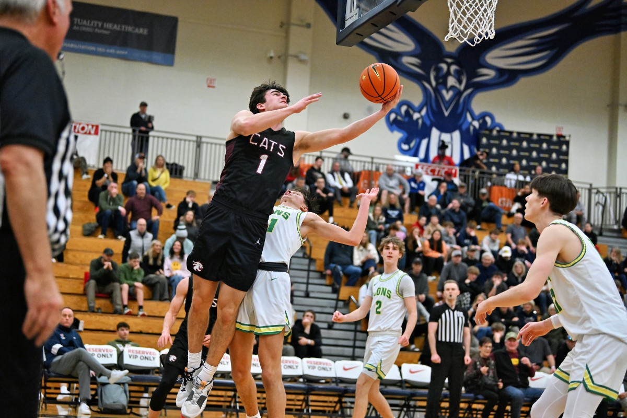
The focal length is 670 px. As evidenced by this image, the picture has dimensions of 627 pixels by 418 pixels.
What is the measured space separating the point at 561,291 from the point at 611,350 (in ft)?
1.58

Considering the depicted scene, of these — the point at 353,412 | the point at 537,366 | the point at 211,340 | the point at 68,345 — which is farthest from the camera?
the point at 537,366

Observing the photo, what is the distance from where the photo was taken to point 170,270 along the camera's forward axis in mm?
14344

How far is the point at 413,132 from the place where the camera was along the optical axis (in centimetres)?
2409

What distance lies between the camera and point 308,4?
73.9 ft

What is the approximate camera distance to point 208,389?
5.35m

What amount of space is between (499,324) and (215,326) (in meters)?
8.99

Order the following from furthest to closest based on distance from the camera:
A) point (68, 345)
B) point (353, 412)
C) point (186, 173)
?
1. point (186, 173)
2. point (68, 345)
3. point (353, 412)

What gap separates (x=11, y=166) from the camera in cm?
218

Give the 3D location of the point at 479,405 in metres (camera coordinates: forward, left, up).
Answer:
(13.30, -3.30, -3.89)

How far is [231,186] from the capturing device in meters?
5.16

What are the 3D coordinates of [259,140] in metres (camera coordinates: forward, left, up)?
(5.24, 0.42, 0.54)

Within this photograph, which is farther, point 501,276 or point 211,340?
point 501,276

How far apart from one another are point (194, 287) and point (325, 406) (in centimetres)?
750

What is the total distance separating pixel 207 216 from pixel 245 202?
323 mm

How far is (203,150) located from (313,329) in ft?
33.2

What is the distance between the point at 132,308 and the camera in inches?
534

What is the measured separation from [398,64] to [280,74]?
173 inches

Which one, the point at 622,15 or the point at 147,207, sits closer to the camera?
the point at 147,207

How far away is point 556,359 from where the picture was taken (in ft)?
44.4

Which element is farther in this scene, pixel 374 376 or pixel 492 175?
pixel 492 175

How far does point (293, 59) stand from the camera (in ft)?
73.2

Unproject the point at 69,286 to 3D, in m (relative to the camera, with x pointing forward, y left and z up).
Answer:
(13.78, 5.01, -1.59)
